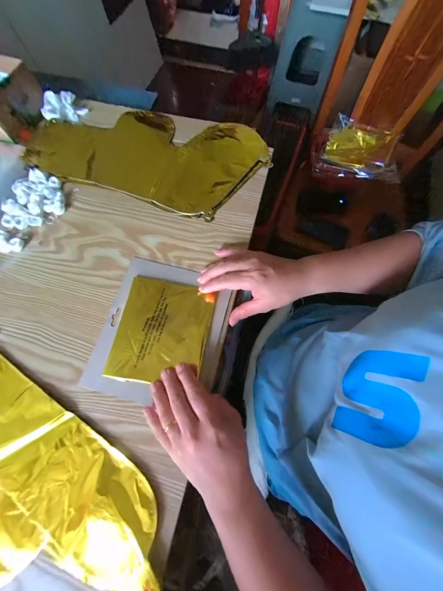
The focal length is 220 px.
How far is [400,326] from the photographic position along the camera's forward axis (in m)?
0.198

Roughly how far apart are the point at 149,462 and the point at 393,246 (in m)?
0.422

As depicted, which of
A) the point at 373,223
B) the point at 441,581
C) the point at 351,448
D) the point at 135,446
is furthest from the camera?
the point at 373,223

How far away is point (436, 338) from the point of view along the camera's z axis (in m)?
0.168

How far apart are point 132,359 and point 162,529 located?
0.187 m

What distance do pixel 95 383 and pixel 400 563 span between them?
326 mm

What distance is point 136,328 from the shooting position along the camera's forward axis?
0.305 metres

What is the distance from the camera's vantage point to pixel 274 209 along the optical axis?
2.782 feet

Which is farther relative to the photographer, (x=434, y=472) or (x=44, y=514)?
(x=44, y=514)

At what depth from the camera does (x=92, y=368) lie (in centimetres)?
29.8

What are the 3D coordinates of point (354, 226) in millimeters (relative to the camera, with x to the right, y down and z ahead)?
(492, -257, 810)

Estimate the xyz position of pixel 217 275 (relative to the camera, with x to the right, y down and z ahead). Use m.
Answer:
(-0.006, -0.027, 0.296)

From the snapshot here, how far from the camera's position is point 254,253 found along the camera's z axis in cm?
30.7

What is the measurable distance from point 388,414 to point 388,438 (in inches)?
0.65

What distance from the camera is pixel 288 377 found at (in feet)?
1.203

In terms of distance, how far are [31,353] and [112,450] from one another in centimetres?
17.7

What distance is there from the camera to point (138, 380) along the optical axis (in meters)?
0.286

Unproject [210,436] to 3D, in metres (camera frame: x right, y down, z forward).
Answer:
(-0.011, 0.141, 0.220)

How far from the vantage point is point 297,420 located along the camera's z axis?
11.90 inches

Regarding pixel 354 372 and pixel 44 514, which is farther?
pixel 44 514

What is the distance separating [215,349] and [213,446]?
0.112 metres

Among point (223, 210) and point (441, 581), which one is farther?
point (223, 210)

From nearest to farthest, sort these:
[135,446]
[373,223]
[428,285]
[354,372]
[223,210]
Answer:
[354,372] → [428,285] → [135,446] → [223,210] → [373,223]
